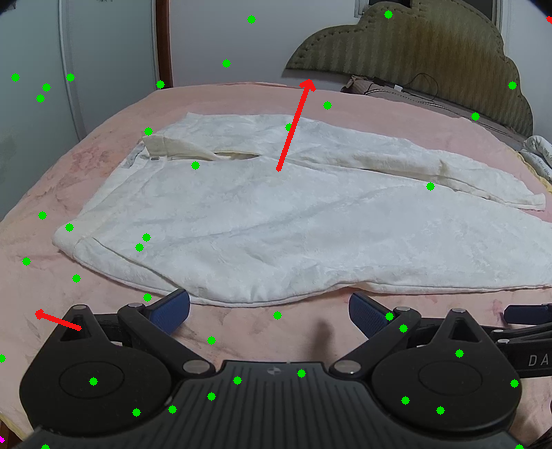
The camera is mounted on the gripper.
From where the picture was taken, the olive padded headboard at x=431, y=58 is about 40.3 inches away.
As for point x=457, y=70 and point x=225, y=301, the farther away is point x=457, y=70.
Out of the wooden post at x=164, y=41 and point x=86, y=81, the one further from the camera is the wooden post at x=164, y=41.
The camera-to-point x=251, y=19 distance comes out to 40.0 inches.
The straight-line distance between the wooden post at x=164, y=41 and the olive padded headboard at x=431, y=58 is 60.3 inches.
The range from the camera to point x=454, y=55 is 38.2 inches.
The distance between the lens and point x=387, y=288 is 7.4 inches.
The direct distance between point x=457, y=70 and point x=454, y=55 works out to 3.9 inches.
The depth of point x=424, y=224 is 9.8 inches.
